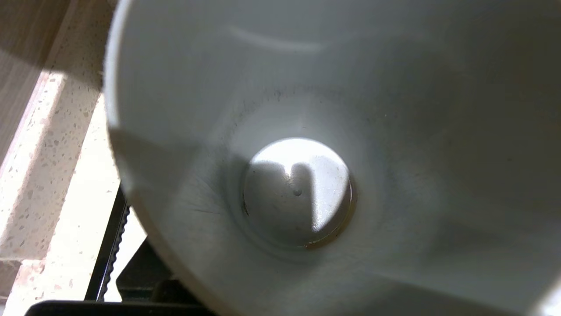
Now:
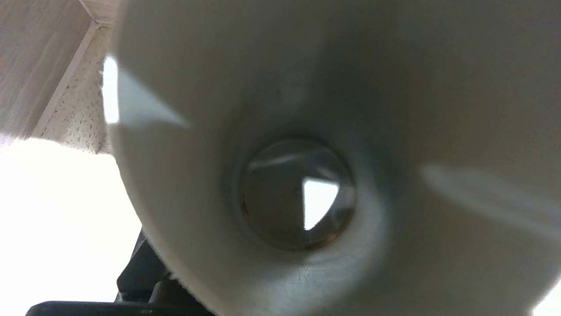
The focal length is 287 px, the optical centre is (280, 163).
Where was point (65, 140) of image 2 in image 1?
[72, 75]
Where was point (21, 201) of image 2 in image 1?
[43, 120]
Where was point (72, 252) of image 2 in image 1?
[88, 169]
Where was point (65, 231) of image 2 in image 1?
[81, 154]
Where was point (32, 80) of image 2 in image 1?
[38, 20]
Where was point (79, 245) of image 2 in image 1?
[93, 163]
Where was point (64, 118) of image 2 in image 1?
[69, 56]
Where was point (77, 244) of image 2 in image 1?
[92, 163]
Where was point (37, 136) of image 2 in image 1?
[48, 69]
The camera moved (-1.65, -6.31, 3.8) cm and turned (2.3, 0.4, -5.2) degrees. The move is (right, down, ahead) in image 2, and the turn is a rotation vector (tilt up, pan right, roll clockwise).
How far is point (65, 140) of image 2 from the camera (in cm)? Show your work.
Match in image 1: (72, 75)
Lens distortion: small
Corrected for the turn = (72, 75) rotated by (-2.3, -0.4, 5.2) degrees = (80, 69)
Shift in y = 69 - 140 = -71 px
Pixels from centre = 69 - 163 = -94 px
Depth = (focal length · move down - pixels from centre · move ahead) / shift = (287 · (-6.31) - (-94) · 3.8) / (-71) = (-1810.97 - (-357.2)) / (-71) = -1453.77 / (-71) = 20.5 cm
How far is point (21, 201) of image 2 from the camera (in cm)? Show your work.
Match in image 1: (43, 120)
Lens distortion: small
Corrected for the turn = (43, 120) rotated by (-2.3, -0.4, 5.2) degrees = (46, 110)
Shift in y = 110 - 201 = -91 px
Pixels from centre = 110 - 163 = -53 px
Depth = (focal length · move down - pixels from centre · move ahead) / shift = (287 · (-6.31) - (-53) · 3.8) / (-91) = (-1810.97 - (-201.4)) / (-91) = -1609.57 / (-91) = 17.7 cm
